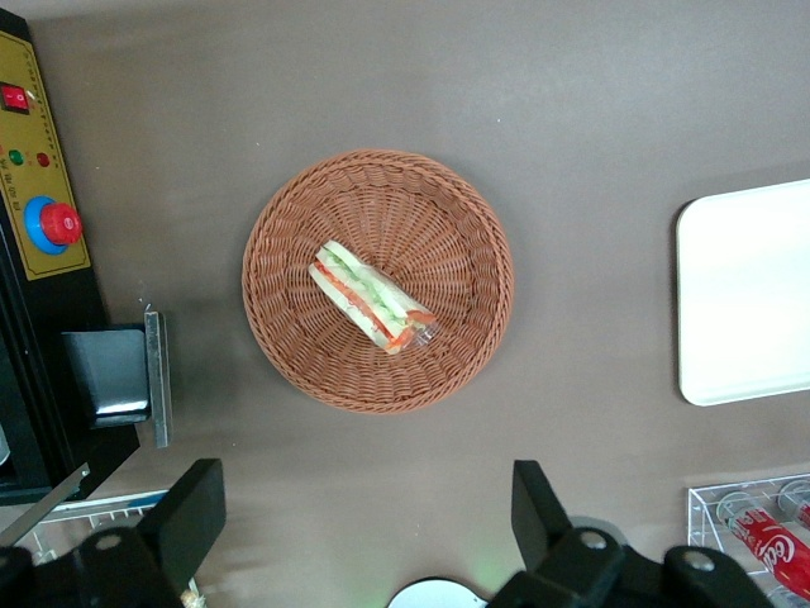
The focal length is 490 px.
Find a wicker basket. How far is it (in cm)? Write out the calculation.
Location: (398, 208)
Edges: (243, 281), (513, 281)
Size in the image = 513 - 243 = 270 px
Actual size ~ 29.1 cm
Distance = focal length * actual size / size in the image = 490 * 29.1 / 270 = 52.8 cm
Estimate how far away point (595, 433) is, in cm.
64.6
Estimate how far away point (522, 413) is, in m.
0.64
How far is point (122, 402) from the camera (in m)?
0.54
